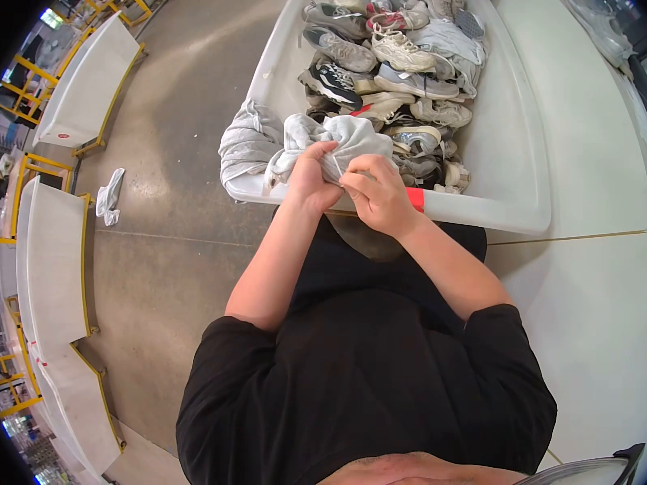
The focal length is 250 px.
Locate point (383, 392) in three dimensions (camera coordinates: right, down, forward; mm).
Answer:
(60, 158, 221)

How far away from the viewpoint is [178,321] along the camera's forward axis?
1363 mm

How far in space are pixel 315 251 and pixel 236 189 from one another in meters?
0.267

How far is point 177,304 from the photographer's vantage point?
53.63 inches

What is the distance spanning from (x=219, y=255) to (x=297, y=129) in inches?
44.95

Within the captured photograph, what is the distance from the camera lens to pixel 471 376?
21.5 cm

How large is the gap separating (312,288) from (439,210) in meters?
0.324

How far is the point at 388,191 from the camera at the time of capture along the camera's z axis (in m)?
0.321

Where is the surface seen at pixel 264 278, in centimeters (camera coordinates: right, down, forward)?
(-9.3, 5.7, 38.2)

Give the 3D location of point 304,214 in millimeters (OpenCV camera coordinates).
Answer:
(-29, -43, 372)

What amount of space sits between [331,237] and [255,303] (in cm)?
35.8

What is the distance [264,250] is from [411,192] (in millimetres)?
301

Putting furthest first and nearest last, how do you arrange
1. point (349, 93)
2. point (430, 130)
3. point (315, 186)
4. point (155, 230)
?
point (155, 230)
point (430, 130)
point (349, 93)
point (315, 186)

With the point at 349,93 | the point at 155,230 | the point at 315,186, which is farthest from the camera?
the point at 155,230

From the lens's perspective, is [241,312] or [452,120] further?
[452,120]

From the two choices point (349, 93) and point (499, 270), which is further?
point (499, 270)

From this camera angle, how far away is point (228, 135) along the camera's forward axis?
1.608 feet

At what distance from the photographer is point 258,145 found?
0.499 meters

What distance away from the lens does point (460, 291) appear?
355mm

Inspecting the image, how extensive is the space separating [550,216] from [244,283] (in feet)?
2.314

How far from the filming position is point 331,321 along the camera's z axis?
0.371 m

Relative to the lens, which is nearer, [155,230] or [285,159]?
[285,159]

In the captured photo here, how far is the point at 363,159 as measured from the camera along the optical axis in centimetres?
32.0
